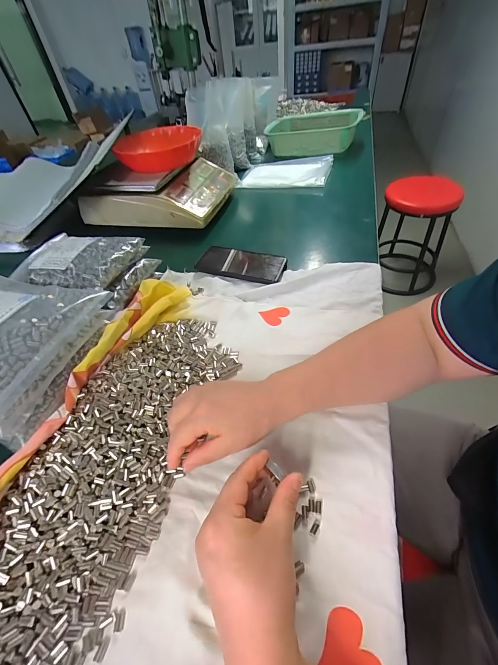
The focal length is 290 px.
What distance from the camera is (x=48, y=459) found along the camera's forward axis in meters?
0.300

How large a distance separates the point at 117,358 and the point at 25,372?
0.112 m

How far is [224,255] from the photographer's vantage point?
565 millimetres

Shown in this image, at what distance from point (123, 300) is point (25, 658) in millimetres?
378

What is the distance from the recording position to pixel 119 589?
242 mm

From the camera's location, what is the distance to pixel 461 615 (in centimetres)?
31.5

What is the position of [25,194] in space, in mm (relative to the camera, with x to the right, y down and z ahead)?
(-631, -390, 818)

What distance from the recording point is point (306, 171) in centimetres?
81.4

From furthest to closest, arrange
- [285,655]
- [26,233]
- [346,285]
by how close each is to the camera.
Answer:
[26,233] → [346,285] → [285,655]

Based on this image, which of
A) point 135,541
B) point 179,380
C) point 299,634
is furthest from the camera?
point 179,380

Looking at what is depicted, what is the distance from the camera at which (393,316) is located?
34.2 cm

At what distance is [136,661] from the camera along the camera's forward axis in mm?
213

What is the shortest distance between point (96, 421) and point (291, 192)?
725mm

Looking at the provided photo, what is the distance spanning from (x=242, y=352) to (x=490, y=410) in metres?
0.447

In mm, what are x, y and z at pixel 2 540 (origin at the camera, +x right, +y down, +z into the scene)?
(-215, 181, 253)

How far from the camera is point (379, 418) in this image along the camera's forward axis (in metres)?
0.320

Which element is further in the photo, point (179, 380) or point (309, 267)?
point (309, 267)

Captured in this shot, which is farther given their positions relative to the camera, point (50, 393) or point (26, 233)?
point (26, 233)

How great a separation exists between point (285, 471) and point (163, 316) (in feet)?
0.978

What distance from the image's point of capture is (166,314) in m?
0.469

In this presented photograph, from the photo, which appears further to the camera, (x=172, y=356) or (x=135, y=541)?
(x=172, y=356)

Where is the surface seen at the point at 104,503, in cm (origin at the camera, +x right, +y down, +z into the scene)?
(-13.9, 16.4, 27.8)

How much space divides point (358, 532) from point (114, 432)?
10.29 inches
